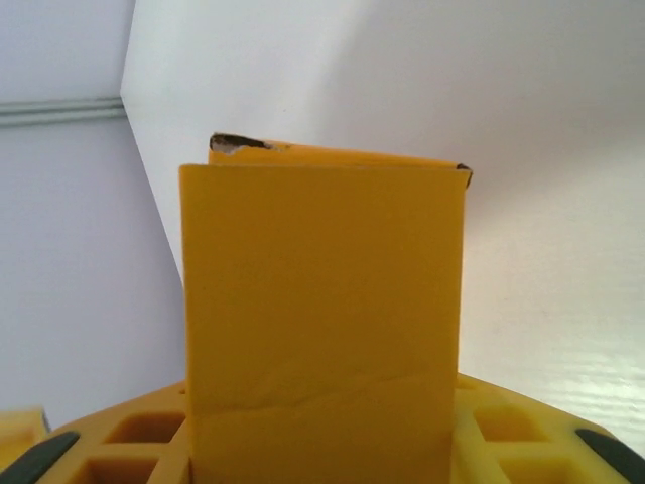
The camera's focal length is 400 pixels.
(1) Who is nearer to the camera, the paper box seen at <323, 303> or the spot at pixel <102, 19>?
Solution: The paper box seen at <323, 303> is closer.
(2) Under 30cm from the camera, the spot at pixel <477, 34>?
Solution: Yes.
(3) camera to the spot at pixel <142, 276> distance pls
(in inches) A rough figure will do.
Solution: About 28in from the camera.
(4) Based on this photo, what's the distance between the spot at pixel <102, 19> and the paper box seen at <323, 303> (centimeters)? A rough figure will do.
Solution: Roughly 64cm.
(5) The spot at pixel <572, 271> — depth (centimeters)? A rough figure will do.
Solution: Somewhere near 16cm.
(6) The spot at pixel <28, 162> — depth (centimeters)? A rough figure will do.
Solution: Around 65cm.
